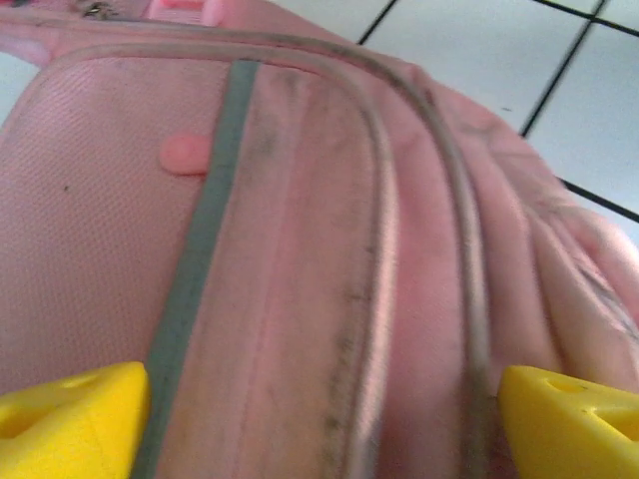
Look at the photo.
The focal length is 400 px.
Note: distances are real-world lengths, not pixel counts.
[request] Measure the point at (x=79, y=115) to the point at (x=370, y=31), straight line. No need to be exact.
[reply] 6 inches
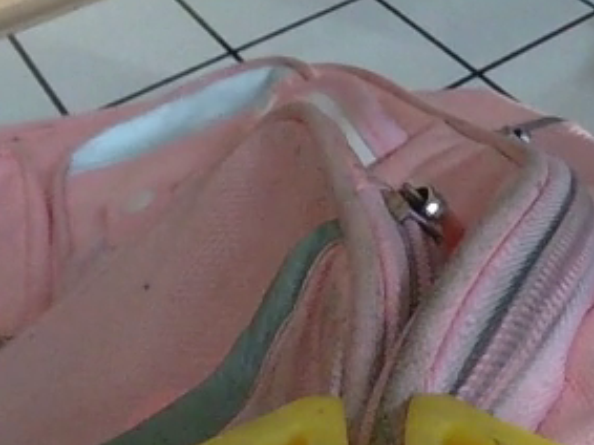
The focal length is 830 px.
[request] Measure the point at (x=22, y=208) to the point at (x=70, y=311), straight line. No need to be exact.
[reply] 3 inches
